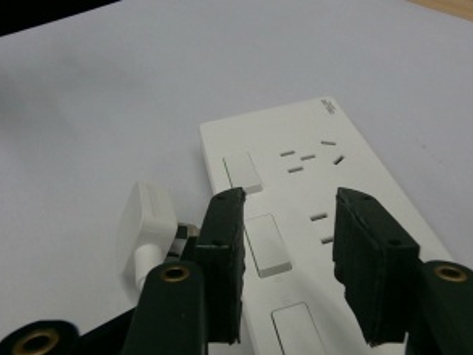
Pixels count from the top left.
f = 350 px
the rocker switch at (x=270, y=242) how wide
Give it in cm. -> 1.3 cm
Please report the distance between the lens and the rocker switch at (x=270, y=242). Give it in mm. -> 148 mm
